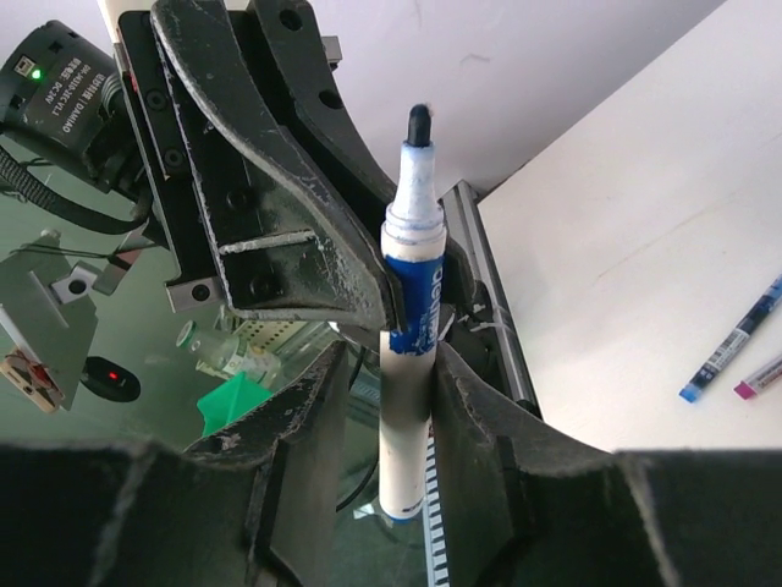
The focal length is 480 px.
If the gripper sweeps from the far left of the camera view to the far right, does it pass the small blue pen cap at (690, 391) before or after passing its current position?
After
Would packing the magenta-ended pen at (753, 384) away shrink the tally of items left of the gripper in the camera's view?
No
